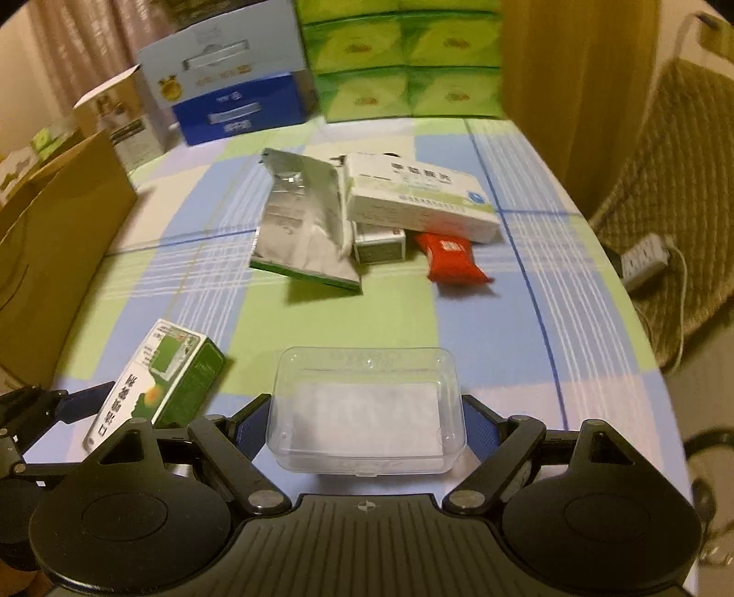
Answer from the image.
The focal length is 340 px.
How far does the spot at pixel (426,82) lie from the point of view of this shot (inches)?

~15.3 inches.

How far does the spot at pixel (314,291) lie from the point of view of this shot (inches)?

~10.3 inches.

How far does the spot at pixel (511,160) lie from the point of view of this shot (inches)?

~13.7 inches.

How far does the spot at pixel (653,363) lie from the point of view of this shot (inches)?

~7.2 inches.

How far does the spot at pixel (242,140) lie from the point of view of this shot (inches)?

~18.4 inches.

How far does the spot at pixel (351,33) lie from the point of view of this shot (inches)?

~13.4 inches.

